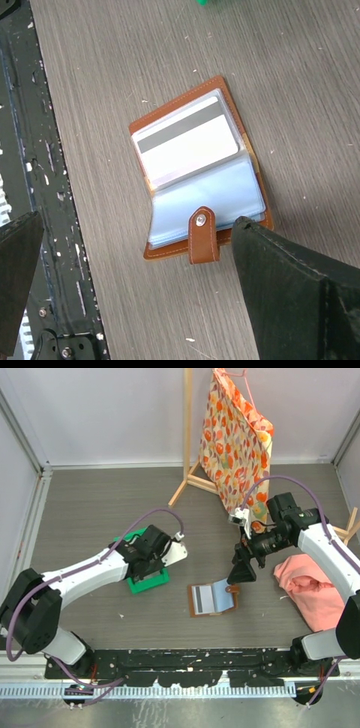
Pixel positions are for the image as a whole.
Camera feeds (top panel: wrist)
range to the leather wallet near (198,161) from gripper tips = 0.154 m
